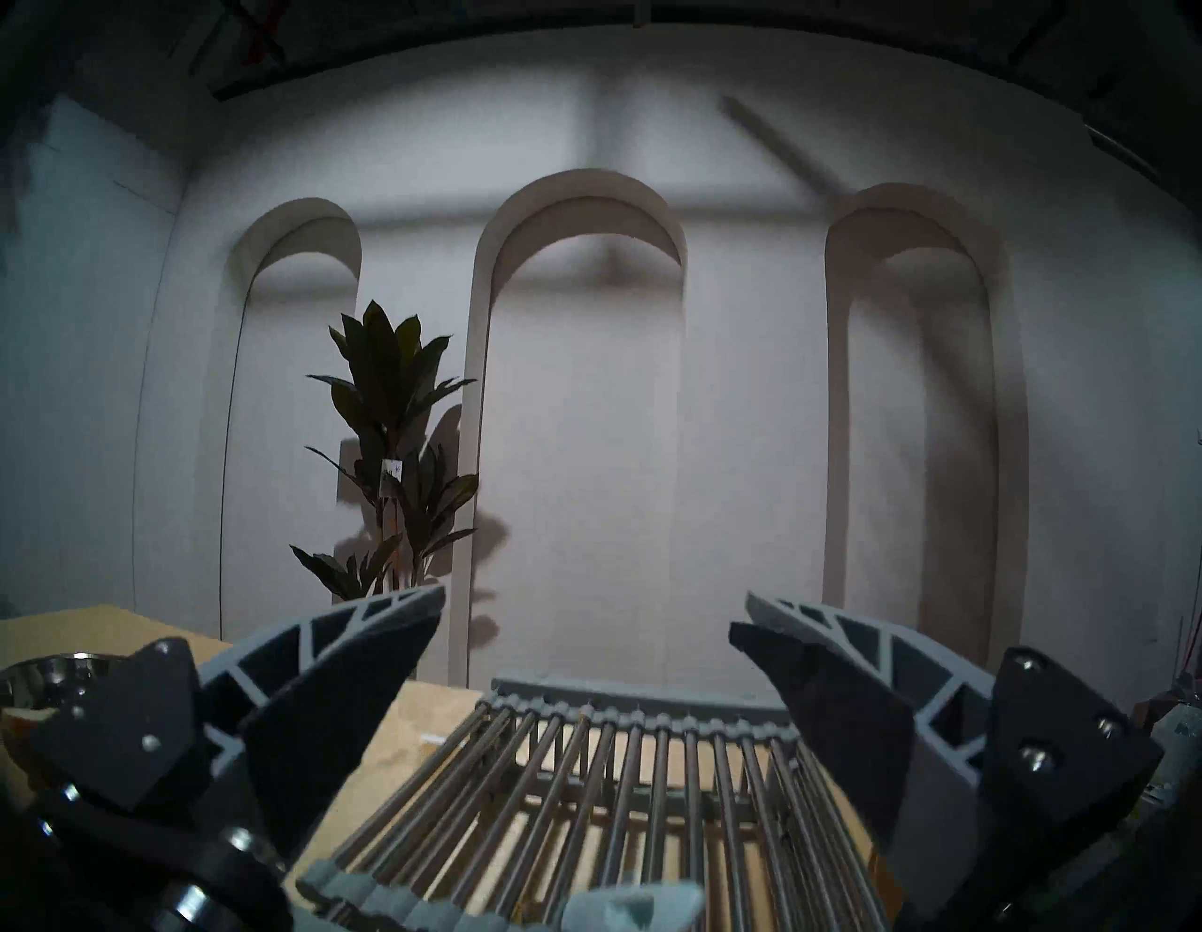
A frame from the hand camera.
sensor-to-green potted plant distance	153.4 centimetres
